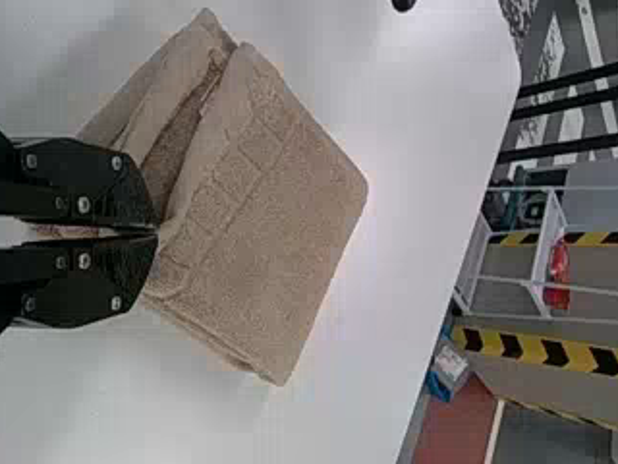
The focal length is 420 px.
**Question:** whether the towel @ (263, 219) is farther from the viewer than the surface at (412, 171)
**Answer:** no

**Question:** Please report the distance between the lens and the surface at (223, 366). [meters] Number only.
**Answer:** 0.316

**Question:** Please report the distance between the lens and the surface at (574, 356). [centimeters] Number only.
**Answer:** 187.6

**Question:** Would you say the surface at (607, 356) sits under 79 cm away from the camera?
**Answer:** no

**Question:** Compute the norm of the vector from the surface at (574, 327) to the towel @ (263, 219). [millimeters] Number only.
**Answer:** 2088

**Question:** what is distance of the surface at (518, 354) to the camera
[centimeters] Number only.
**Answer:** 204.7

